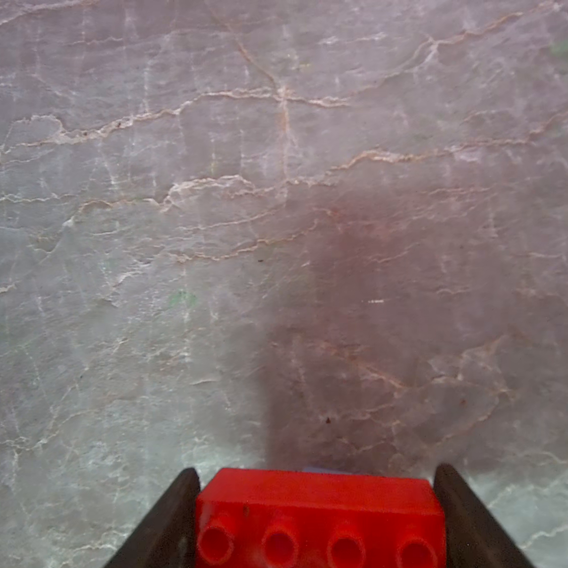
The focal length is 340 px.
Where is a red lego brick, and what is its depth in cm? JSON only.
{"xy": [301, 538], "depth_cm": 7.8}
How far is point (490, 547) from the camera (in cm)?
6.7
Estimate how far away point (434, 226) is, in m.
0.138
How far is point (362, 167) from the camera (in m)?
0.145
